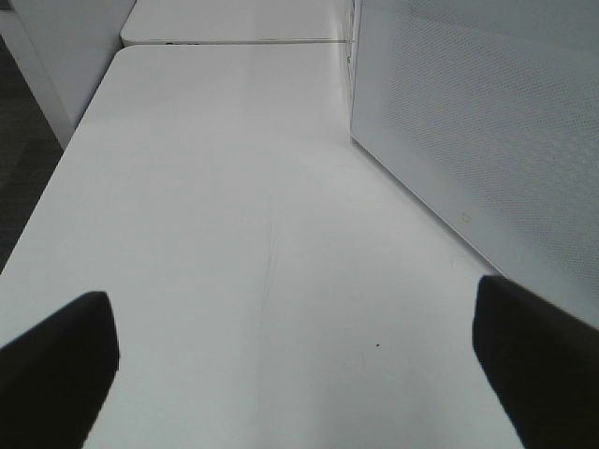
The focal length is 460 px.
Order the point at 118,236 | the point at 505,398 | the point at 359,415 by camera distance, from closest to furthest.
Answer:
the point at 505,398, the point at 359,415, the point at 118,236

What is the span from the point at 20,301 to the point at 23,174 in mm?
1343

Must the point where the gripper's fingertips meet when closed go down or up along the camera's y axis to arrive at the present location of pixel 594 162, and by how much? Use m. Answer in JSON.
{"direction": "up", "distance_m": 0.058}

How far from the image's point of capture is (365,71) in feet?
1.56

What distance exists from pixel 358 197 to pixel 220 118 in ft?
0.72

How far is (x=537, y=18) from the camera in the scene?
28.8 cm

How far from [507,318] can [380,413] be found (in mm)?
281

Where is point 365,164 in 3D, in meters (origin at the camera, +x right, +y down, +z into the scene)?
(0.078, -0.046, 0.533)

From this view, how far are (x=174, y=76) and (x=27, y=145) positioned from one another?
1286 millimetres

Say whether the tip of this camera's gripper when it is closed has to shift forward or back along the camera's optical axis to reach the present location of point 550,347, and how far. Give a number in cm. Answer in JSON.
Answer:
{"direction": "back", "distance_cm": 3.1}

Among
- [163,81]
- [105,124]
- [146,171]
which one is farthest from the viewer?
[163,81]

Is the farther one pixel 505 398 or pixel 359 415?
pixel 359 415

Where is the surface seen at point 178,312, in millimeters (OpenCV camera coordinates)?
(-107, 97, 414)

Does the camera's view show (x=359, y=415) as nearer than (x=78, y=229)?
Yes

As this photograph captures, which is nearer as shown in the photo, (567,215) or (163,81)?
(567,215)

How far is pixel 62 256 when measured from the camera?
0.46 m

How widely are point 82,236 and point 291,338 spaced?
0.24 m

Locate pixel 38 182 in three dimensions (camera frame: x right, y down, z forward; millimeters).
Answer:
(-856, -70, 1542)

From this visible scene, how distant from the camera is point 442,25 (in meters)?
0.36

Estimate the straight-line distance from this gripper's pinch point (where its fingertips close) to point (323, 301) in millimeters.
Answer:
303

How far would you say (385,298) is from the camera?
417mm

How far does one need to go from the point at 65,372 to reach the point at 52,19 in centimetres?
56.9

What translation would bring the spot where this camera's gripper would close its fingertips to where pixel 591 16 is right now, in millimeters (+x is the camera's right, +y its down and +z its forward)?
(164, -137, 139)

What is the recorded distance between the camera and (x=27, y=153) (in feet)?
5.39

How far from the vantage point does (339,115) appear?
23.36 inches

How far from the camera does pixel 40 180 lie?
5.089 feet

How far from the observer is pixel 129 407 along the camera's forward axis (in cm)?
36.1
